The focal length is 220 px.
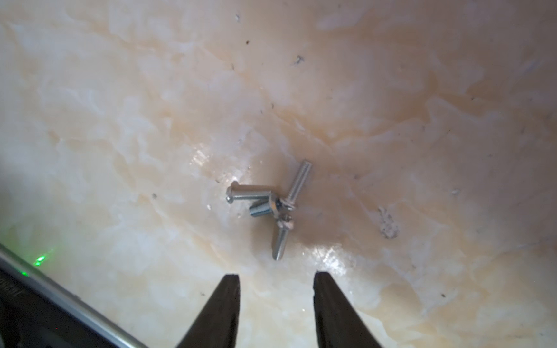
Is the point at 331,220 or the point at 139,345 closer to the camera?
the point at 331,220

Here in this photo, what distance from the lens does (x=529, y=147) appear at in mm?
96

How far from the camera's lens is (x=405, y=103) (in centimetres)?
9.5

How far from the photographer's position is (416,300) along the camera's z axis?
11.9 centimetres

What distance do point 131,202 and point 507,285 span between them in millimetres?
199

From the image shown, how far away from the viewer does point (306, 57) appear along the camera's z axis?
94 mm

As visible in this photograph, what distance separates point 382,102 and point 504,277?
10.3cm

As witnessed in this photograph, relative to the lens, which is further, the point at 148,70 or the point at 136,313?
the point at 136,313

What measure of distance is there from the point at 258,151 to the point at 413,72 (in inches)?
2.94

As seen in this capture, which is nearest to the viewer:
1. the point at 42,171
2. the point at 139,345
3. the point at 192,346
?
the point at 192,346

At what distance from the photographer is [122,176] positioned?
0.114 meters

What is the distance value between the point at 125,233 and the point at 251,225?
0.242ft

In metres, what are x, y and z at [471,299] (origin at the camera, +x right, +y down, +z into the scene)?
(0.100, 0.060, 0.116)

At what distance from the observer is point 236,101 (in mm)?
100

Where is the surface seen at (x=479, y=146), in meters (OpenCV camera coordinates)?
(0.088, -0.012, 0.098)

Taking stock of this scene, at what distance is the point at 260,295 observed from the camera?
125mm

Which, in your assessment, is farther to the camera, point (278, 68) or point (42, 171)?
point (42, 171)

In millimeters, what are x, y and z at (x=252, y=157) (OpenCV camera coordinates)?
(-13, -8, 106)

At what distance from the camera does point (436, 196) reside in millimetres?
104

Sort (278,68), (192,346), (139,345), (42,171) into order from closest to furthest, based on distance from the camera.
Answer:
(192,346) → (278,68) → (42,171) → (139,345)

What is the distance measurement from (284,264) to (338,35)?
0.107m

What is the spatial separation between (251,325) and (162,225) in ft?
0.249

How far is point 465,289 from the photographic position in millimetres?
115
